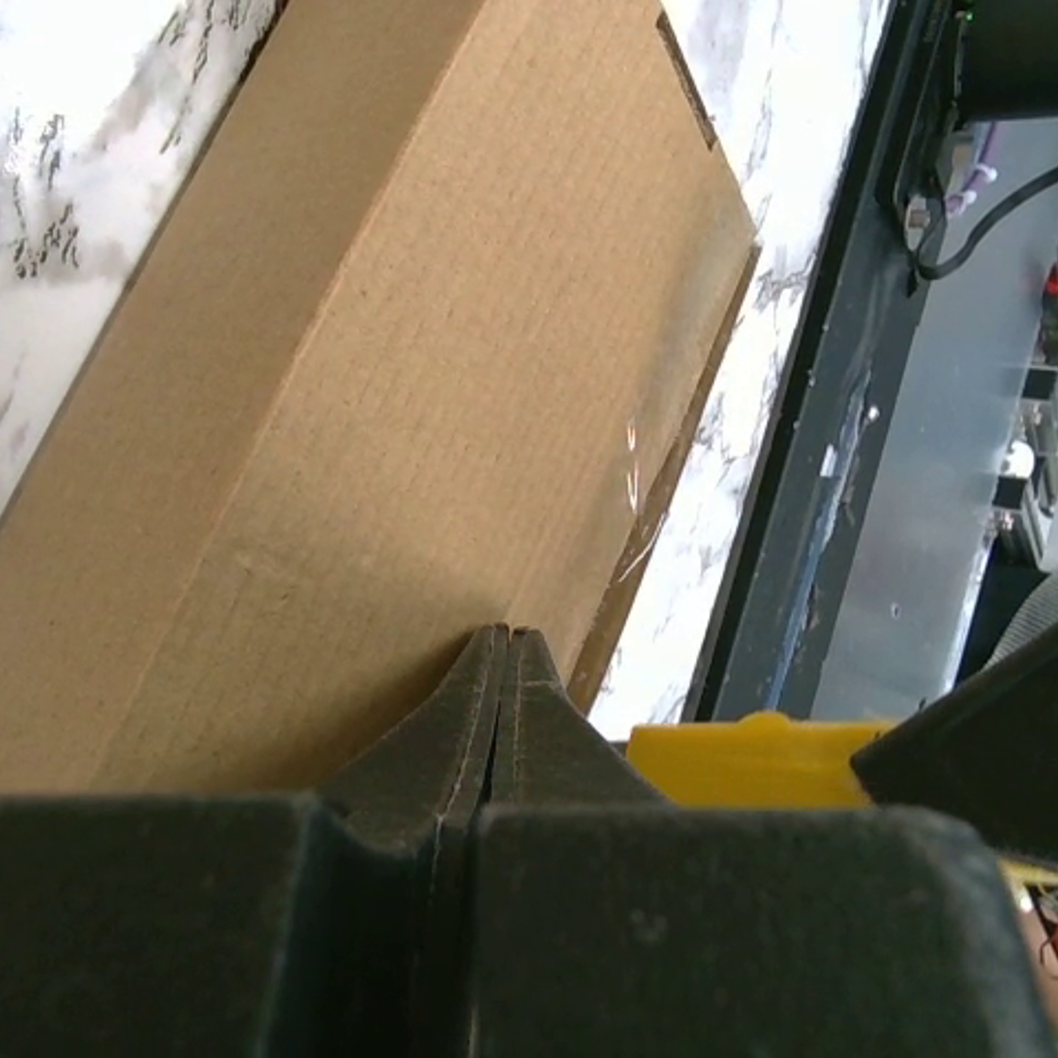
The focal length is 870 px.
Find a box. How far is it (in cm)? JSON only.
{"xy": [378, 406], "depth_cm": 11.6}
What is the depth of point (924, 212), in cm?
43.6
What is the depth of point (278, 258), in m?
0.113
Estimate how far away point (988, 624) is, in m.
0.950
